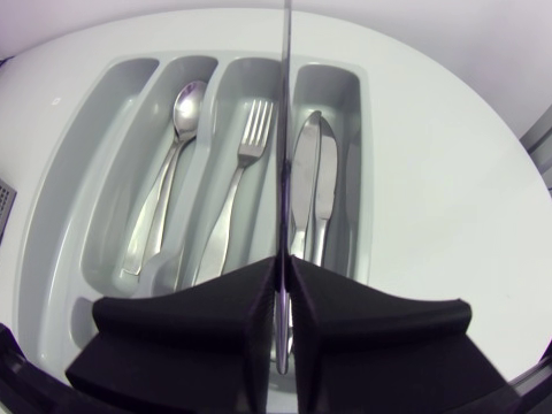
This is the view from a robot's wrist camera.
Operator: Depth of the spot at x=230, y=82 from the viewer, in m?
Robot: 0.219 m
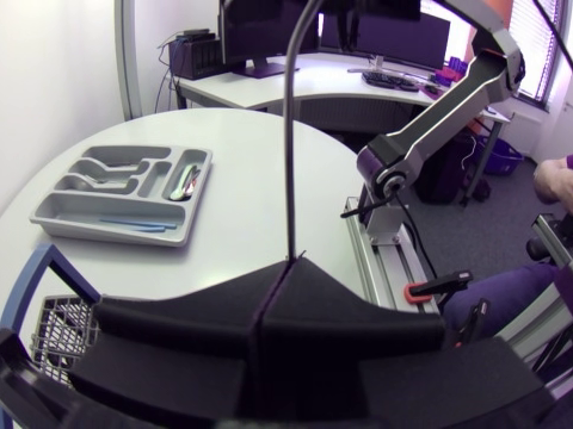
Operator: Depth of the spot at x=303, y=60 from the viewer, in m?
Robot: 1.677 m
